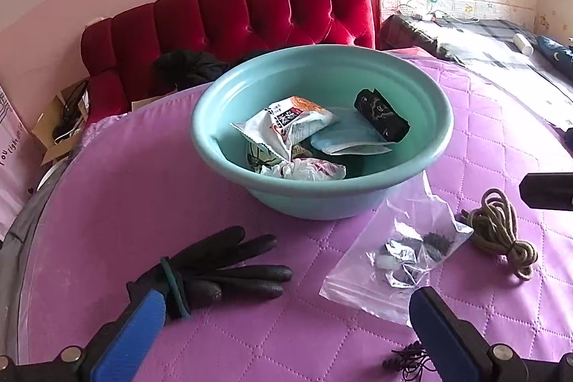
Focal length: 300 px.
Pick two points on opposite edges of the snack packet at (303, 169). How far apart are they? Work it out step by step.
True size ≈ 8.9 cm
Edges: (261, 169), (345, 169)
Size in the image = 345 - 261 = 84 px
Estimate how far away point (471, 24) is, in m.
1.16
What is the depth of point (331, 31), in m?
1.08
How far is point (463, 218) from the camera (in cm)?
27.2
